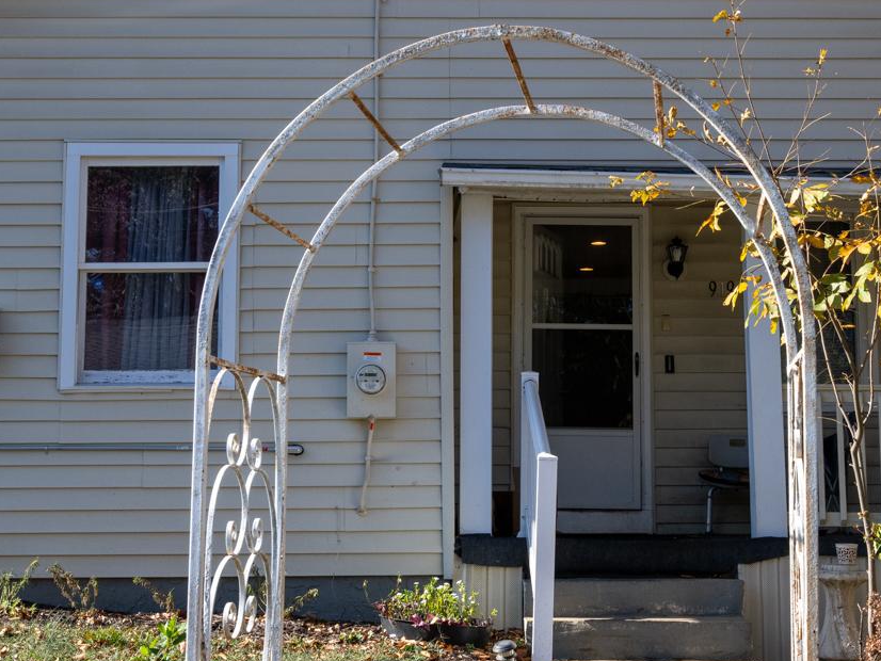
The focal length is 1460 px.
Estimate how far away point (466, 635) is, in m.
7.949
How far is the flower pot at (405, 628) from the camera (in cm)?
800.8
